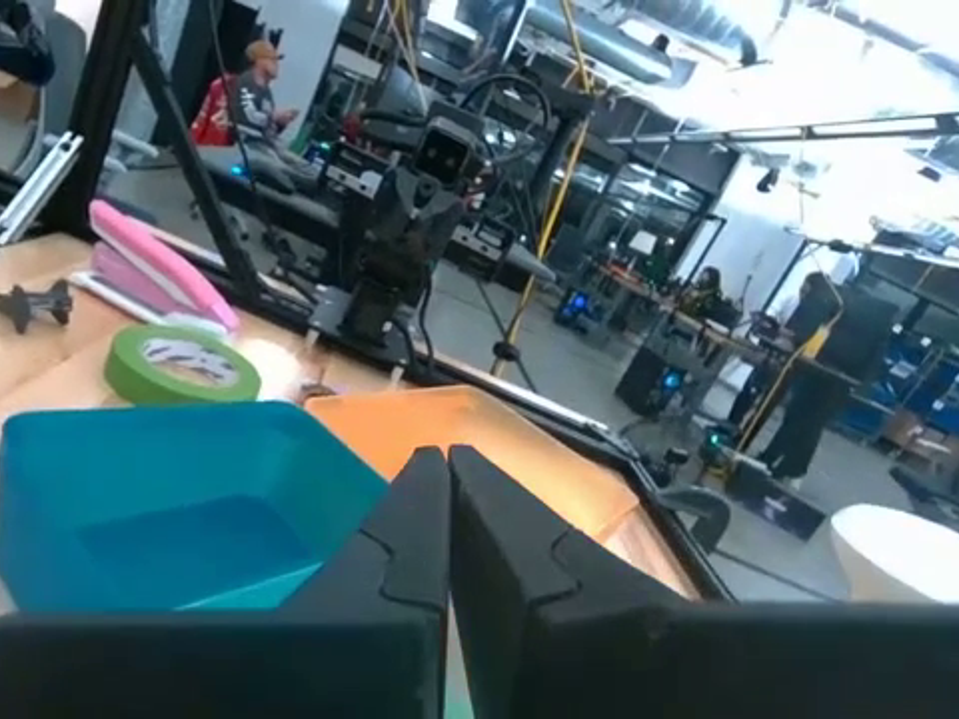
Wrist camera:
Q1. Check the distance from my fingertips to the orange tray seen at (388, 422). (Unit: centimeters) Tell me briefly.
A1. 43cm away.

